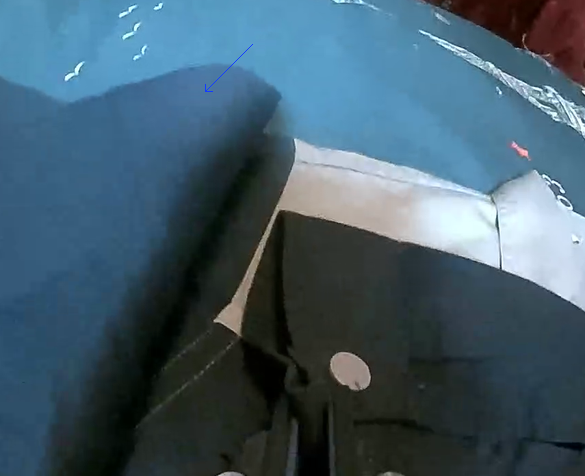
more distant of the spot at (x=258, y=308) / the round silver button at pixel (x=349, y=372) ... the spot at (x=258, y=308)
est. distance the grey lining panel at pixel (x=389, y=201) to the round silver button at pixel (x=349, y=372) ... 11 cm
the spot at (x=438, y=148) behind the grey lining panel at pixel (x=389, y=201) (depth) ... 6 cm
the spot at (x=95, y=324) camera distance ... 13 cm
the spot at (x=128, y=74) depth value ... 21 cm
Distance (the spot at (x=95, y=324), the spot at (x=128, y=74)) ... 15 cm
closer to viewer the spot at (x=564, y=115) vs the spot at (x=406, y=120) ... the spot at (x=406, y=120)
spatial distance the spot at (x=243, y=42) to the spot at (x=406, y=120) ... 13 cm
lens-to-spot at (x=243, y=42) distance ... 28 cm
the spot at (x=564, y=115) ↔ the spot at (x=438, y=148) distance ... 44 cm
